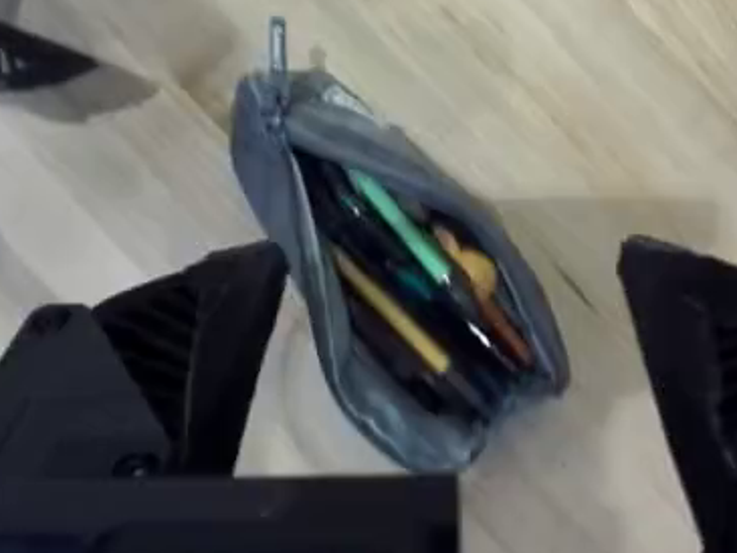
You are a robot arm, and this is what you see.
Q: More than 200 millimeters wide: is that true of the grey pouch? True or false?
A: False
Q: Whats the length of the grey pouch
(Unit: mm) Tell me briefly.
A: The longest side of the grey pouch is approximately 225 millimeters.
